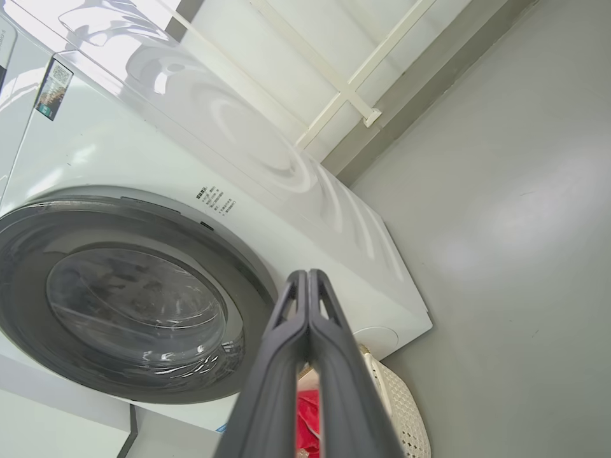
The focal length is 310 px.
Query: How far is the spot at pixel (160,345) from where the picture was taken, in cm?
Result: 61.2 cm or so.
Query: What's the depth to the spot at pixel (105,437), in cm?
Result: 141.1 cm from the camera.
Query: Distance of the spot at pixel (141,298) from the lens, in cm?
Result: 54.7 cm or so.
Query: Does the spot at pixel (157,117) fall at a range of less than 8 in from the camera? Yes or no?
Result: no
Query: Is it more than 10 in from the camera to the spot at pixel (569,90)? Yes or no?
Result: yes
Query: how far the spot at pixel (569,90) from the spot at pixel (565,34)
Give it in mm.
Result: About 233 mm.
